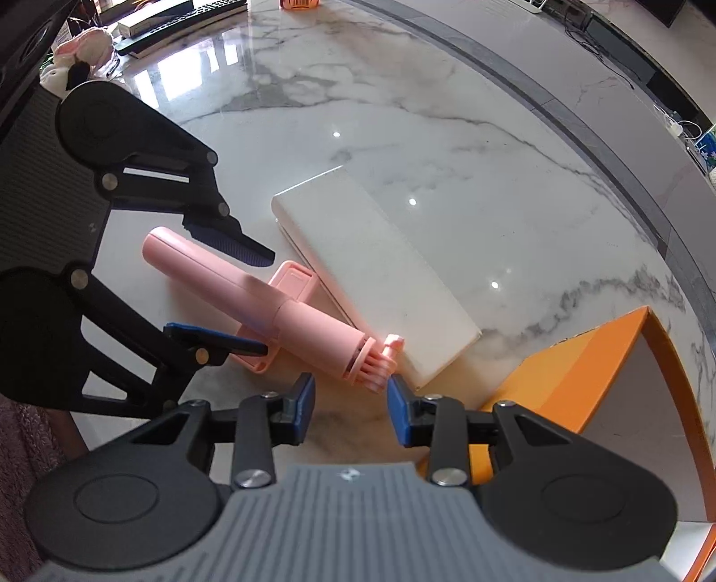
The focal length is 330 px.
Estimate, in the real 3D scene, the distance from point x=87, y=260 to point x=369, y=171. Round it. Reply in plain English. 22 centimeters or so.
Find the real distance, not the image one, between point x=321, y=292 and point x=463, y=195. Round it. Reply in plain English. Estimated: 15 centimeters.
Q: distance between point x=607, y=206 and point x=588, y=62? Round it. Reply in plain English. 118 centimeters
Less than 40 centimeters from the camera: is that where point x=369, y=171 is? yes
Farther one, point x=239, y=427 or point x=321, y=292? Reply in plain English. Point x=321, y=292, it's more distant.
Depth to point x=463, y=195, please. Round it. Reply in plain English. The camera is 26 centimeters from point x=463, y=195.
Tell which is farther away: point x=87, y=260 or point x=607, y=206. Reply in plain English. It would be point x=607, y=206.
